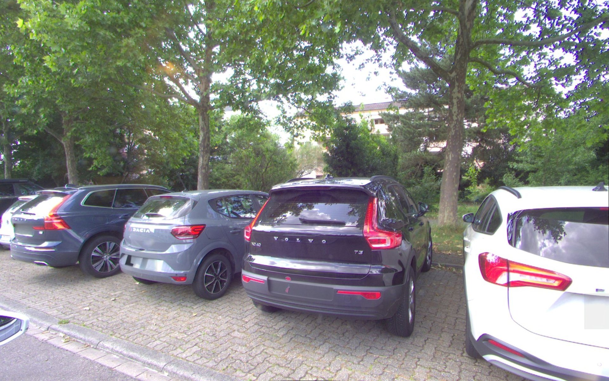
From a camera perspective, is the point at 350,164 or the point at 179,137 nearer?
the point at 350,164

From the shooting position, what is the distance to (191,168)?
108 feet

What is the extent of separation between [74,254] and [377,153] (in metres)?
14.5

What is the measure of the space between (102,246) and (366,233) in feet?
16.8

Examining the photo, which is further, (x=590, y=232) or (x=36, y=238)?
(x=36, y=238)

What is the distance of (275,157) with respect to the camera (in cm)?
2002

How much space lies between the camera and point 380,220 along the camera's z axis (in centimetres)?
293

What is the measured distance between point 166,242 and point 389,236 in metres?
2.92

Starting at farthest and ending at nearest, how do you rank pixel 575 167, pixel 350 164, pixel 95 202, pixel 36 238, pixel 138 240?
1. pixel 575 167
2. pixel 350 164
3. pixel 95 202
4. pixel 36 238
5. pixel 138 240

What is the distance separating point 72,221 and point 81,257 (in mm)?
627

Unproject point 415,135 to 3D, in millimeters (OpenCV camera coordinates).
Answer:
(8308, -4423, 23458)

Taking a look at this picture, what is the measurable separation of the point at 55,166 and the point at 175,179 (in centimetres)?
1028

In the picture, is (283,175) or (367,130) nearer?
(367,130)

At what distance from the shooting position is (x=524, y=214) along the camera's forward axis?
219 centimetres

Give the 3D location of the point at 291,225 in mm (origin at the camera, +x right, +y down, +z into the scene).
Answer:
(-122, 267, 2972)

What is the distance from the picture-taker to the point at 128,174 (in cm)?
2828

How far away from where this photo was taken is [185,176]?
1385 inches

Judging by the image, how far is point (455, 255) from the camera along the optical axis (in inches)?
257

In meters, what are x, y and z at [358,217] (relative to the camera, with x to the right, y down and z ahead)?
(0.50, 0.19, 2.90)

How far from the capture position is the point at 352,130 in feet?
50.7

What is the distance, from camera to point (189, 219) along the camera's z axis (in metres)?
4.22

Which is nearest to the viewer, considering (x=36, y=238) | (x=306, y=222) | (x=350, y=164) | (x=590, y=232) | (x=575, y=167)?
(x=590, y=232)

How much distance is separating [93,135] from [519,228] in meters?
16.7
